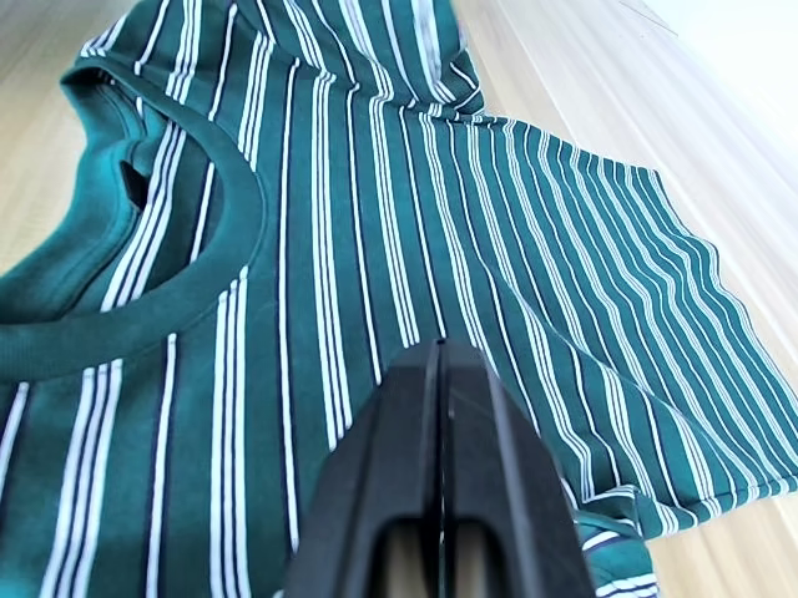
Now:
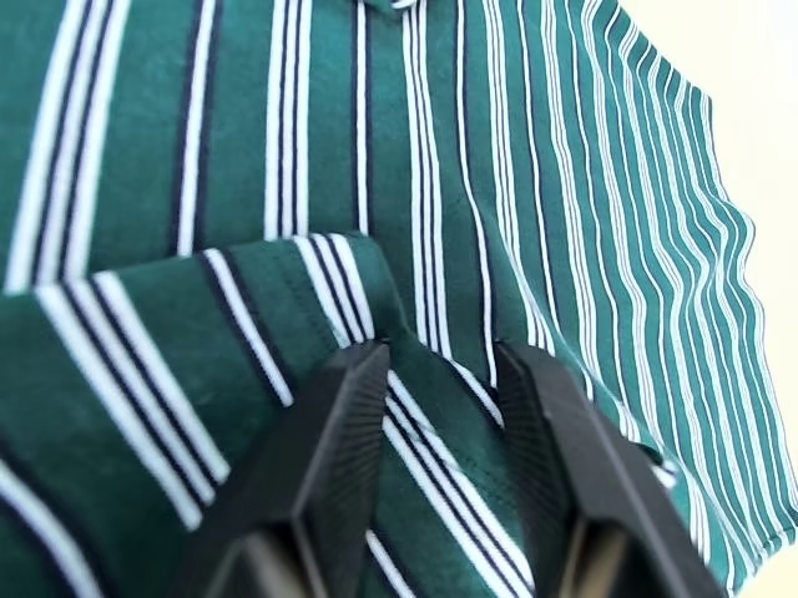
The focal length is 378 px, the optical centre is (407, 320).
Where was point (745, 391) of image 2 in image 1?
[739, 365]
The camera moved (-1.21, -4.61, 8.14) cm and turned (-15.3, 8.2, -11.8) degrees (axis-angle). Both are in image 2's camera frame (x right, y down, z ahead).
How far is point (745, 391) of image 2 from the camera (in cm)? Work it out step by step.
In image 1: (739, 365)
Lens distortion: small
Without the rotation = (739, 365) rotated by (15.3, -8.2, 11.8) degrees = (645, 319)
Parallax in x = 645 - 745 = -100 px
Pixels from centre = 645 - 407 = 238 px
Depth = (focal length × move right - pixels from centre × move ahead) / parallax = (378 × (-1.21) - 238 × 8.14) / (-100) = (-457.38 - 1937.32) / (-100) = -2394.7 / (-100) = 23.9 cm
